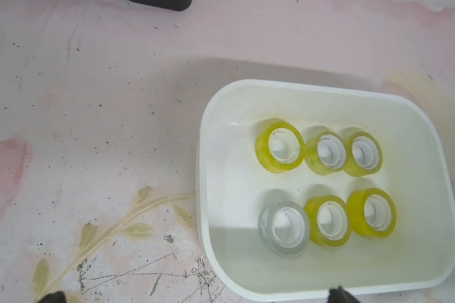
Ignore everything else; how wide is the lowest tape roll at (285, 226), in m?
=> 0.050 m or so.
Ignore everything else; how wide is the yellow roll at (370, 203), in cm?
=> About 5.4 cm.
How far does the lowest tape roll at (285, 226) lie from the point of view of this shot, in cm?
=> Roughly 28.0 cm.
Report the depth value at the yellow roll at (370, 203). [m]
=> Roughly 0.311 m from the viewpoint.
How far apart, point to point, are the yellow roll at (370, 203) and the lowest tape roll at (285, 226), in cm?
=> Best guess: 11.1 cm.
